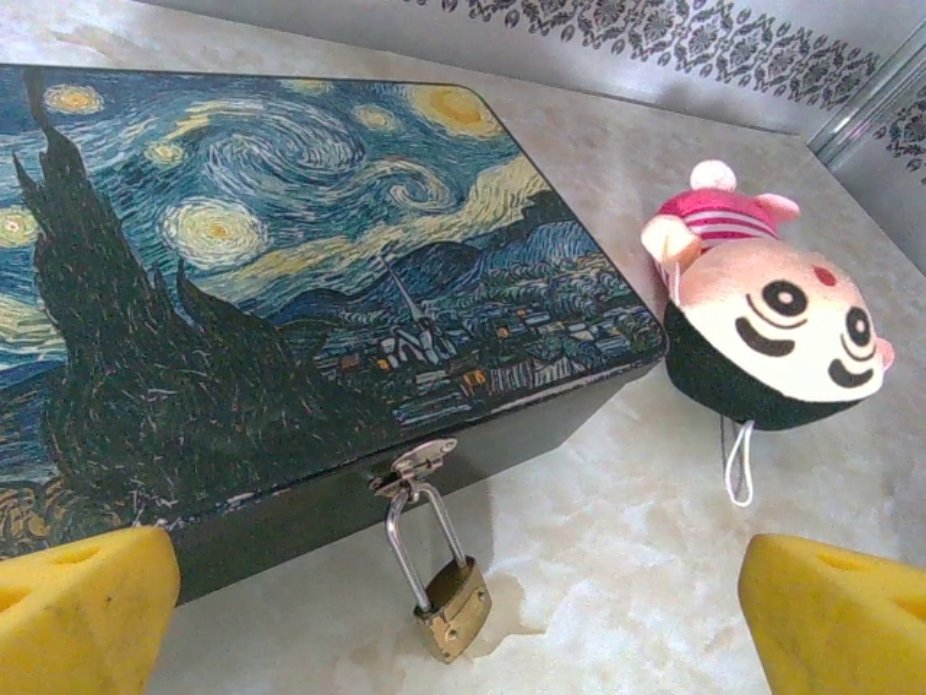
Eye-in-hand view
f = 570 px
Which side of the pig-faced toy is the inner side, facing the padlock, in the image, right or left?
Left
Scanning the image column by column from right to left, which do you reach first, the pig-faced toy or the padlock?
The pig-faced toy
